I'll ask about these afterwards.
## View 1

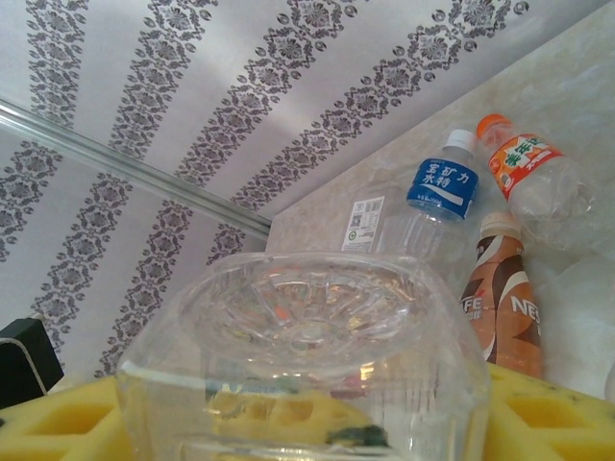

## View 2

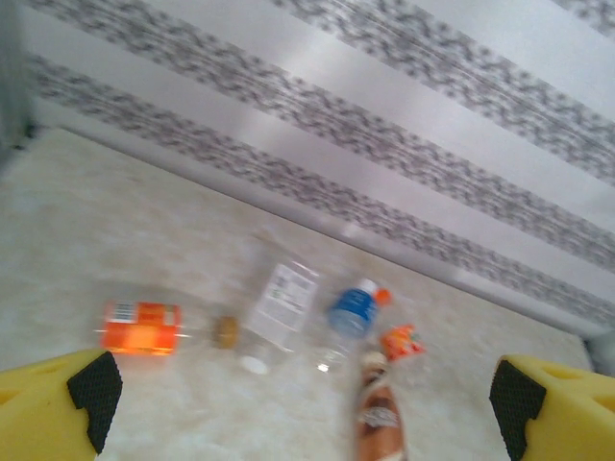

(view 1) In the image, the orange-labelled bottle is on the right.
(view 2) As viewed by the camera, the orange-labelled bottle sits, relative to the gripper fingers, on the left.
